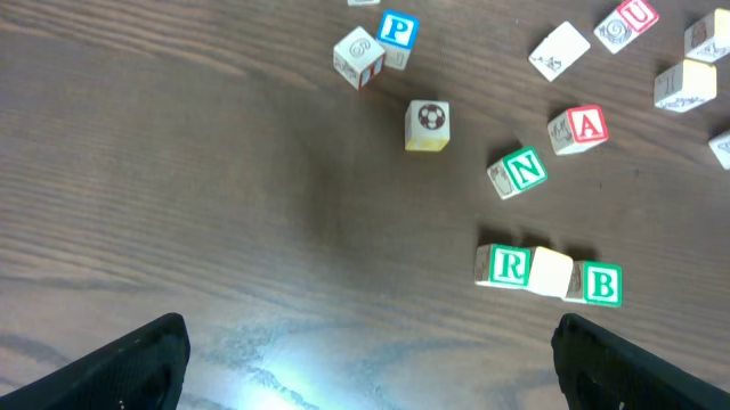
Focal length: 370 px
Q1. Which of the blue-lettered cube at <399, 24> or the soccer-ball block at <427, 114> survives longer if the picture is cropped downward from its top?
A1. the soccer-ball block

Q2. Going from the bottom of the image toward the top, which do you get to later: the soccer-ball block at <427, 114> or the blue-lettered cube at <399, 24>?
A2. the blue-lettered cube

